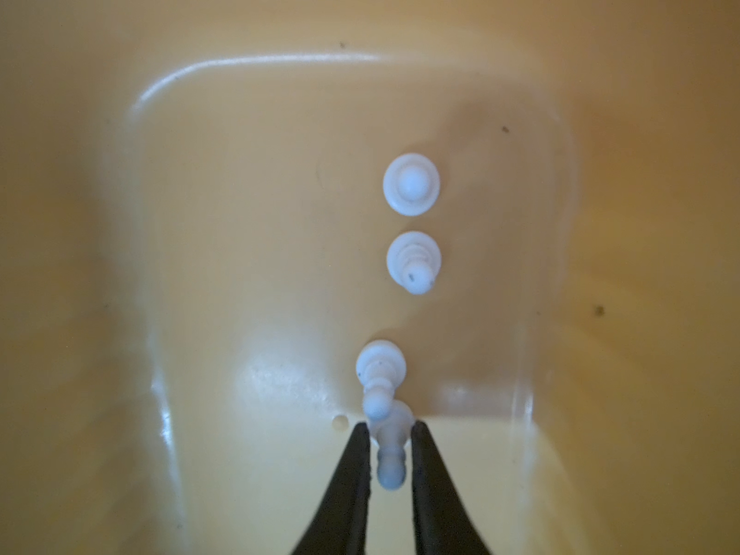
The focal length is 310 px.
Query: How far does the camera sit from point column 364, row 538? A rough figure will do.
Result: 79mm
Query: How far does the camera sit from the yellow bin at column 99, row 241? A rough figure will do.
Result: 96mm
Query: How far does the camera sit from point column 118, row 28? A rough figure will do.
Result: 73mm
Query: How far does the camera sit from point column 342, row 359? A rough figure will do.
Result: 104mm
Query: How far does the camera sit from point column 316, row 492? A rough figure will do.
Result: 118mm
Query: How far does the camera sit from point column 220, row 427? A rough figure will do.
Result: 115mm
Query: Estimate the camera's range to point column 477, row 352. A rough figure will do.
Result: 98mm
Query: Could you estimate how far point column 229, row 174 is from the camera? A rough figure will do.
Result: 93mm
